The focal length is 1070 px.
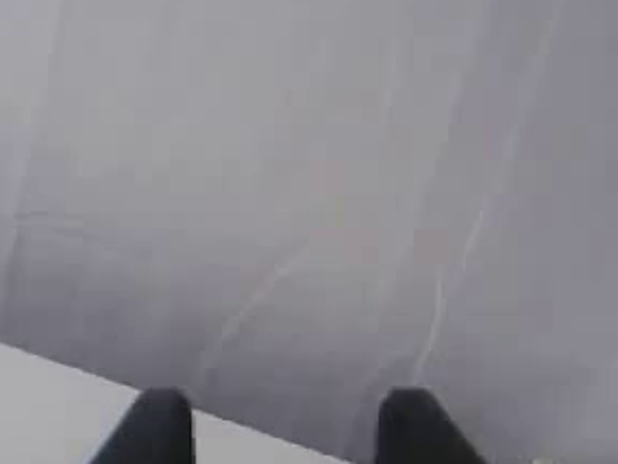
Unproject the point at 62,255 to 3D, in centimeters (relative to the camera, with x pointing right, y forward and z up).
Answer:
(-18.4, 79.3, -1.8)

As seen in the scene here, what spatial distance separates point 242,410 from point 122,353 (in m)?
0.102

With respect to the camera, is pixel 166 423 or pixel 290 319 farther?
pixel 290 319

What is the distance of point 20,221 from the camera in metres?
0.785

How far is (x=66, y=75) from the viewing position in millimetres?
736

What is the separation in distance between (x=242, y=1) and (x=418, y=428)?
0.620 metres

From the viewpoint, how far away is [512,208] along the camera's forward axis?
74.1cm

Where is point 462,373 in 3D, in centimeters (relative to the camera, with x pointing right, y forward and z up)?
(11.3, 80.0, -10.4)

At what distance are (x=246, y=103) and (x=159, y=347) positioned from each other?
0.681 ft

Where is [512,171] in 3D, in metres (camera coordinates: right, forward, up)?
(0.138, 0.729, 0.042)

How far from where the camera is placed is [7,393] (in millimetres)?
723

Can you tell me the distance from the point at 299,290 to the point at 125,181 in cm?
14.9

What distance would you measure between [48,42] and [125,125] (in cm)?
7.7

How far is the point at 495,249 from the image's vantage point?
756mm

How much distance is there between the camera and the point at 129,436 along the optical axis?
0.105 metres

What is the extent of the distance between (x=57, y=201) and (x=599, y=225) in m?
0.383

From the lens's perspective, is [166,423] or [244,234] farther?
[244,234]

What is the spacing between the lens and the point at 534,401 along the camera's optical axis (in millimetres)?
802

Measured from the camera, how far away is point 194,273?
78.7 centimetres

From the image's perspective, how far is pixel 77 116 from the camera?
2.452ft

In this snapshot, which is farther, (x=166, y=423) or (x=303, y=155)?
(x=303, y=155)
